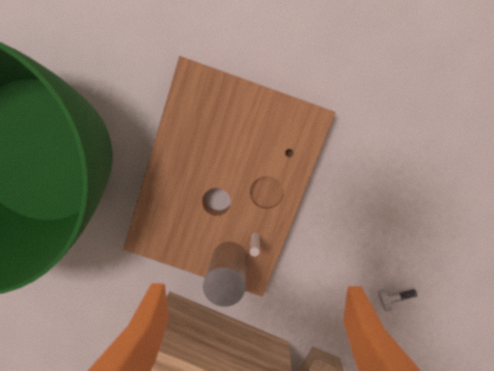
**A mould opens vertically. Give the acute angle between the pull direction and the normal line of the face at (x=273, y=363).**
90 deg

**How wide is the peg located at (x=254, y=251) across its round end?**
0.6 cm

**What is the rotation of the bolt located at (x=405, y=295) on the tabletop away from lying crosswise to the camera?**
17 deg

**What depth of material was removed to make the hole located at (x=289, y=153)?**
1.0 cm

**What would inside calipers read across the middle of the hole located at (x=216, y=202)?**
1.9 cm

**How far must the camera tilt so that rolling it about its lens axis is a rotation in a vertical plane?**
78 deg

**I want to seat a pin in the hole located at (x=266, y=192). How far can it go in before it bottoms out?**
0.5 cm

